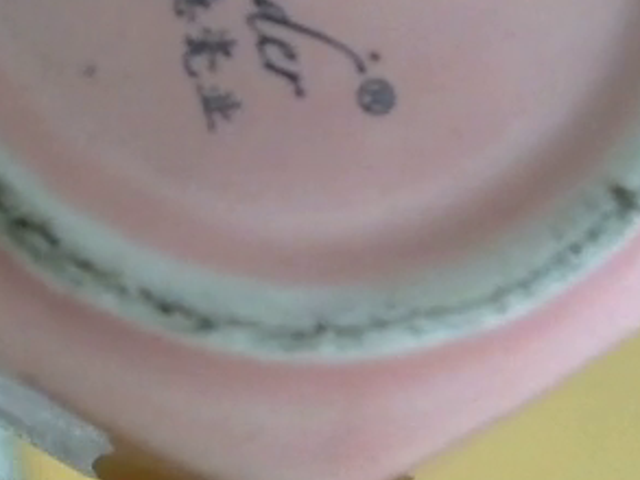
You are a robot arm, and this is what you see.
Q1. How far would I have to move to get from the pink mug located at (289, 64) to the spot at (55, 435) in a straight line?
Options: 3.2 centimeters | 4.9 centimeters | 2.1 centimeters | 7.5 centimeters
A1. 3.2 centimeters

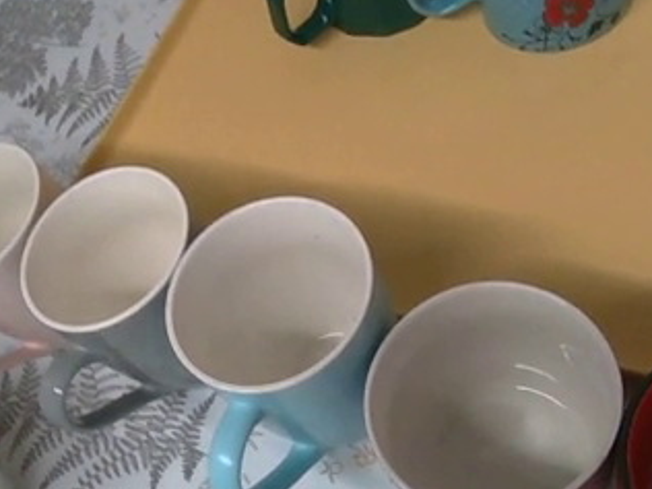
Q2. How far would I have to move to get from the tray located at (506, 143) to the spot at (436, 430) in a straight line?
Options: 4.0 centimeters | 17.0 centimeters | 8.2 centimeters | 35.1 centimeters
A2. 17.0 centimeters

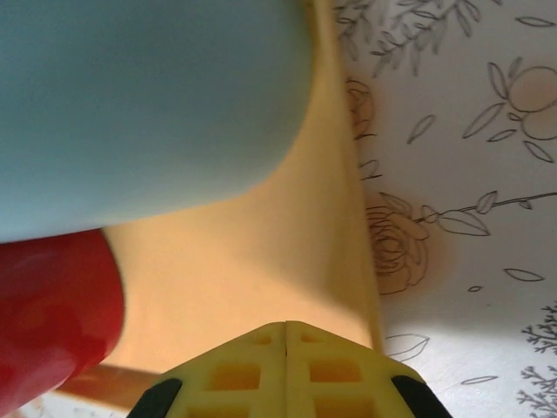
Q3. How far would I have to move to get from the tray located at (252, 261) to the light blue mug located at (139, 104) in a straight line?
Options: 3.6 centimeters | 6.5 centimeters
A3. 6.5 centimeters

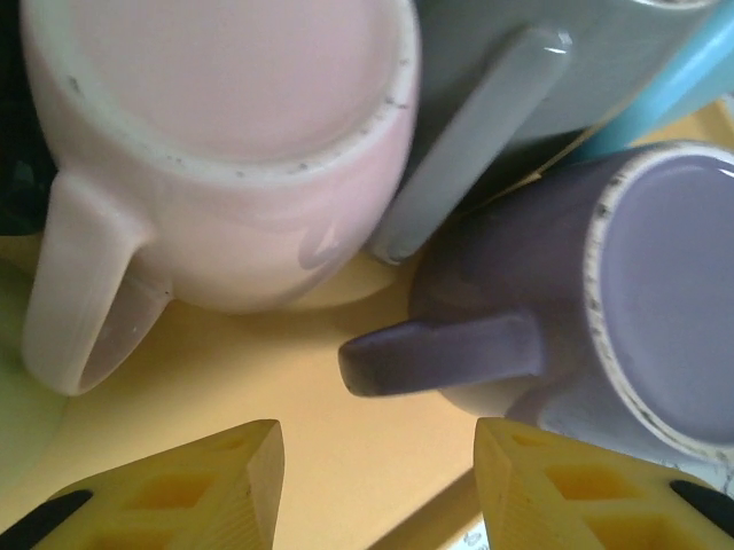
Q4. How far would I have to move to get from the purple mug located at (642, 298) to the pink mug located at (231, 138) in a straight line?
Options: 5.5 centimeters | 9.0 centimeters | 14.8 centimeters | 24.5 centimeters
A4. 9.0 centimeters

